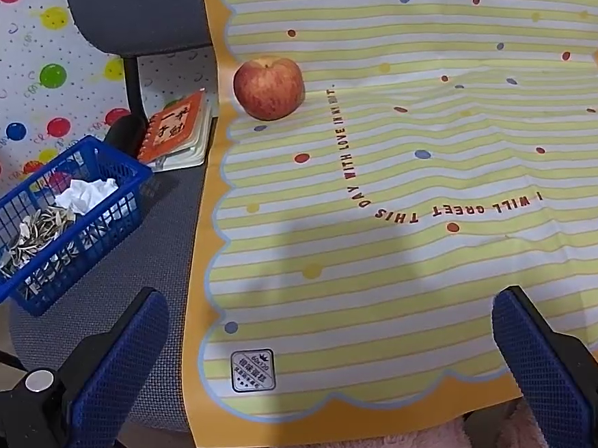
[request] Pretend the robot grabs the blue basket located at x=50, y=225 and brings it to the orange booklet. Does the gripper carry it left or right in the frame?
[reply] Right.
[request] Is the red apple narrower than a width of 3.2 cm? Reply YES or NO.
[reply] NO.
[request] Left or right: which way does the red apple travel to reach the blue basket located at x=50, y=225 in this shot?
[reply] Left.
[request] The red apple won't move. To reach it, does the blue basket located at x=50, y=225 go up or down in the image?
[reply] Up.
